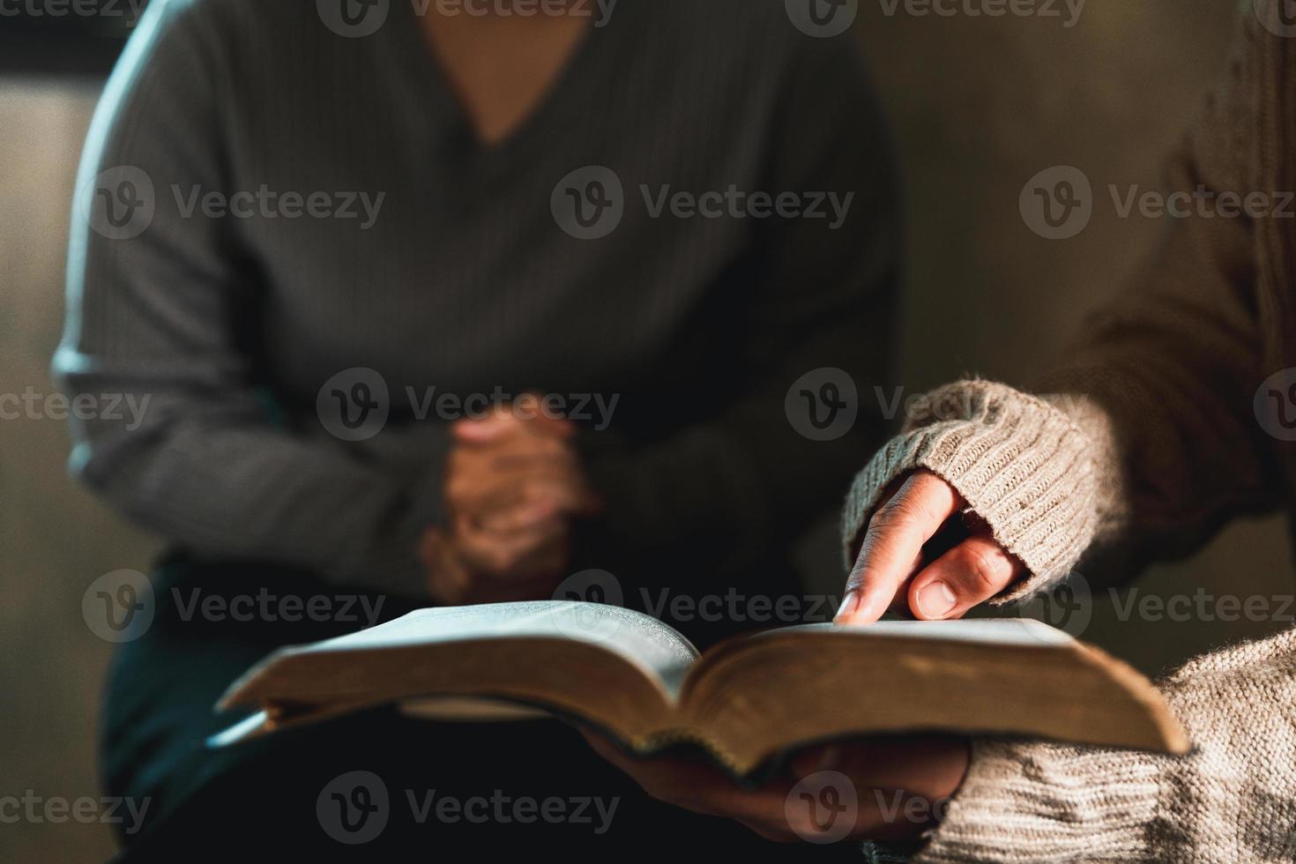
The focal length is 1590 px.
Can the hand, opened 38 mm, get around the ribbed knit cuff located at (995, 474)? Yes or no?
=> No
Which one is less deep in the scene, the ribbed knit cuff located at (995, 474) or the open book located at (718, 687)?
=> open book
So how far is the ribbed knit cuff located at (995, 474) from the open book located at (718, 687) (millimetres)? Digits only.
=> 146
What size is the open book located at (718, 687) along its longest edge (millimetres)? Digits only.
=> 242
